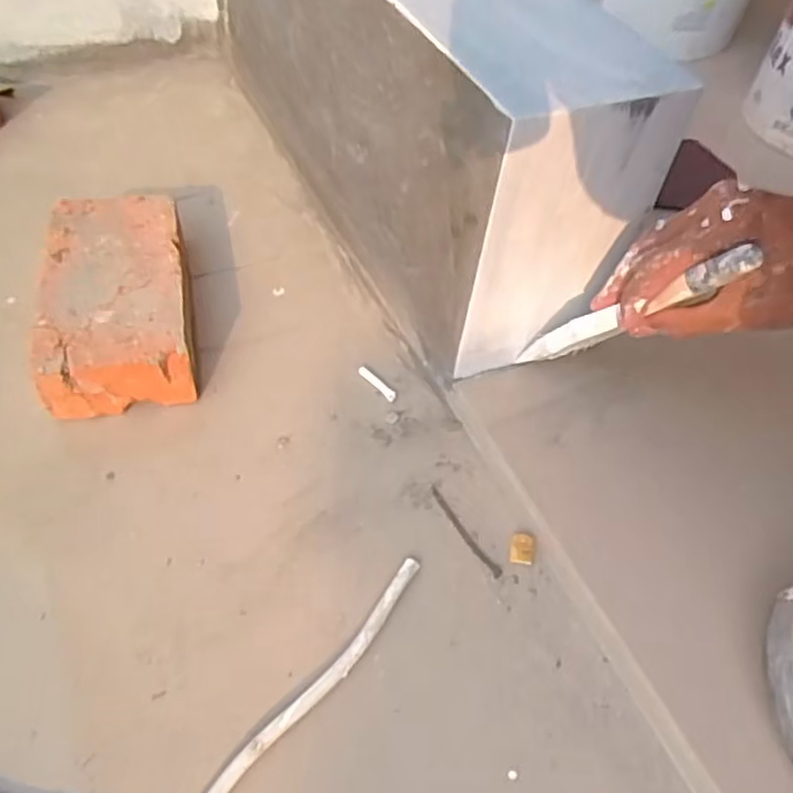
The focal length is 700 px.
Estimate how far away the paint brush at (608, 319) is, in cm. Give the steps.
Edges: (516, 363), (762, 253)
Real size parallel to the image plane ≈ 16.6 cm
Size in pixels = √((762 - 516)² + (363 - 253)²) = 269 px
Depth = focal length × real size / size in pixels = 700 × 16.6 / 269 = 43.2 cm
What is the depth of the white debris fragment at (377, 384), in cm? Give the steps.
Edges: (358, 368), (395, 400)
Real size parallel to the image plane ≈ 3.7 cm
Size in pixels = √((395 - 358)² + (400 - 368)²) = 49 px
Depth = focal length × real size / size in pixels = 700 × 3.7 / 49 = 52.9 cm
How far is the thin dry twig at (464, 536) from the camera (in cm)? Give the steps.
Edges: (431, 489), (500, 577)
Real size parallel to the image plane ≈ 7.4 cm
Size in pixels = √((500 - 431)² + (577 - 489)²) = 112 px
Depth = focal length × real size / size in pixels = 700 × 7.4 / 112 = 46.2 cm
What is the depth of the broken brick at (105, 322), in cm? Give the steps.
Edges: (115, 197), (115, 415)
Real size parallel to the image plane ≈ 16.9 cm
Size in pixels = 415 - 197 = 218 px
Depth = focal length × real size / size in pixels = 700 × 16.9 / 218 = 54.3 cm
